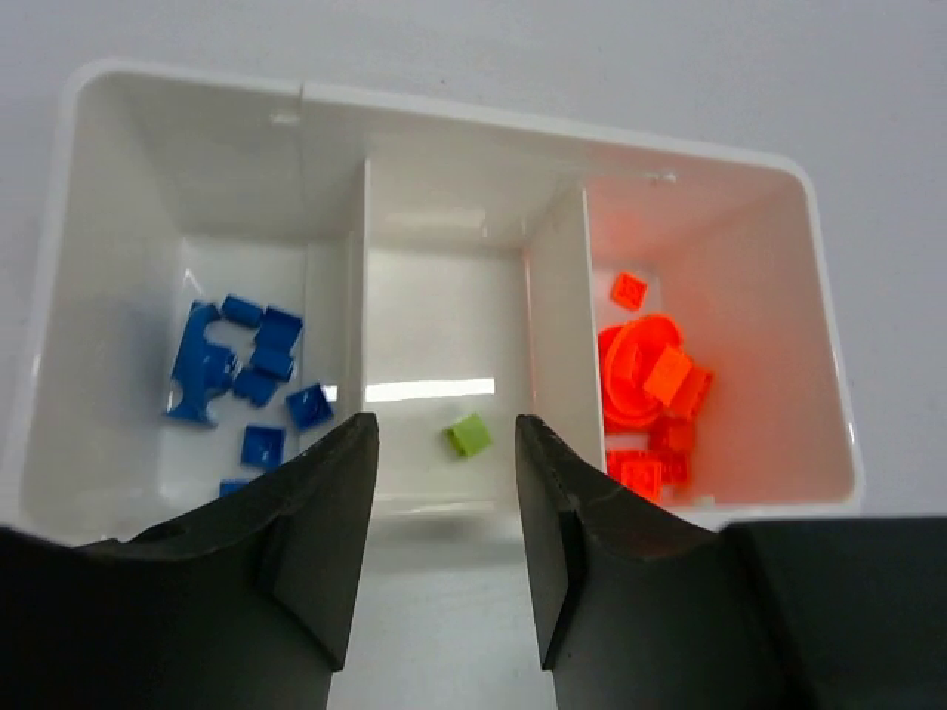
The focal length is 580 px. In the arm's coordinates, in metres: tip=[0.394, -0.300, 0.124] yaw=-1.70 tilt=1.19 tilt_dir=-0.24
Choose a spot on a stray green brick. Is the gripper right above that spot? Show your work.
Stray green brick: at (468, 435)
Going straight down, the gripper lands at: (396, 469)
Error right in the picture ≈ 0.031 m
Error up in the picture ≈ 0.015 m
Picture right, in the arm's axes = (cos(yaw), sin(yaw)) = (cos(-1.70), sin(-1.70)) = (-0.129, -0.992)
Picture up, in the arm's axes = (-sin(yaw), cos(yaw)) = (0.992, -0.129)
Move = error right × picture right + error up × picture up = 0.031 × (-0.129, -0.992) + 0.015 × (0.992, -0.129) = (0.011, -0.033) m
New position = tip + move = (0.394, -0.300) + (0.011, -0.033) = (0.405, -0.333) m
Length of the move = √(0.011² + (-0.033)²) = 0.035 m
Lined up (within 0.02 m)? 0.035 ≥ 0.02, so no
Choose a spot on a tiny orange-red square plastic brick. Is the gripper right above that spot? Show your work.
Tiny orange-red square plastic brick: at (672, 369)
Going straight down, the gripper lands at: (396, 469)
Error right in the picture ≈ 0.116 m
Error up in the picture ≈ 0.042 m
Picture right, in the arm's axes = (cos(yaw), sin(yaw)) = (cos(-1.70), sin(-1.70)) = (-0.129, -0.992)
Picture up, in the arm's axes = (-sin(yaw), cos(yaw)) = (0.992, -0.129)
Move = error right × picture right + error up × picture up = 0.116 × (-0.129, -0.992) + 0.042 × (0.992, -0.129) = (0.027, -0.120) m
New position = tip + move = (0.394, -0.300) + (0.027, -0.120) = (0.421, -0.420) m
Length of the move = √(0.027² + (-0.120)²) = 0.123 m
Lined up (within 0.02 m)? 0.123 ≥ 0.02, so no
